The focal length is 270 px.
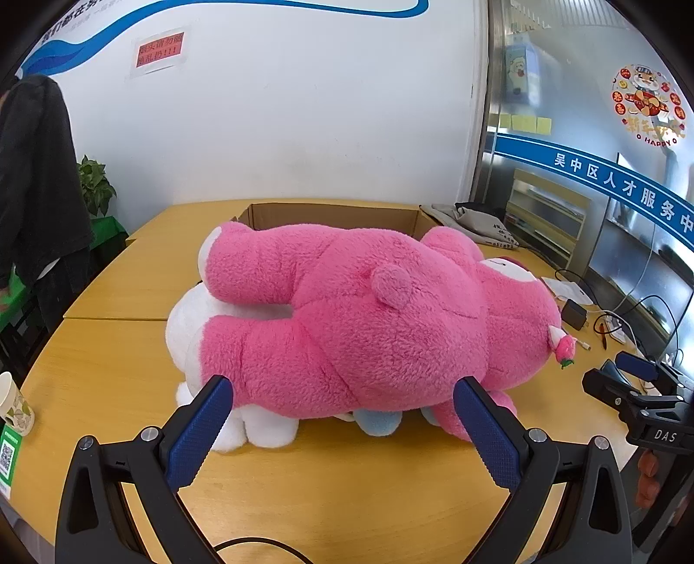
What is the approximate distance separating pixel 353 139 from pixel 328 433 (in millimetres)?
971

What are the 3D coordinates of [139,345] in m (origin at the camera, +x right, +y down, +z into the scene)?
(-0.291, 0.070, 0.291)

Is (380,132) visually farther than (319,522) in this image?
Yes

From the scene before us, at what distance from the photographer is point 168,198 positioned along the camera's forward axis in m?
0.915

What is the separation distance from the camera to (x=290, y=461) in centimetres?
19.8

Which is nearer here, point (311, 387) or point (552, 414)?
point (311, 387)

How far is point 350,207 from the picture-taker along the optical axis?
596 millimetres

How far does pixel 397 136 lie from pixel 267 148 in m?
0.495

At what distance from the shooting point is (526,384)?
11.10 inches

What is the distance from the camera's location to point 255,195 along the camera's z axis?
3.191ft

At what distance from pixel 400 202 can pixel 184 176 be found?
2.983ft

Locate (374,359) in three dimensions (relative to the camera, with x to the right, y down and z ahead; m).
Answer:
(0.016, 0.034, 0.139)

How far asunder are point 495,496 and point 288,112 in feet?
3.698

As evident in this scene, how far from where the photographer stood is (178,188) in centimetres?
89.6

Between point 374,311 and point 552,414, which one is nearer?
point 374,311

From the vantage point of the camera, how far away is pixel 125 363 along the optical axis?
25.7 centimetres

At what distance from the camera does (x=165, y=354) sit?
286 mm

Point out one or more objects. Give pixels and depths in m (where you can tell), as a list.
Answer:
- white plush toy (187, 321)
- big fuzzy pink plush bear (369, 321): 0.141 m
- yellow wooden tabletop (130, 278)
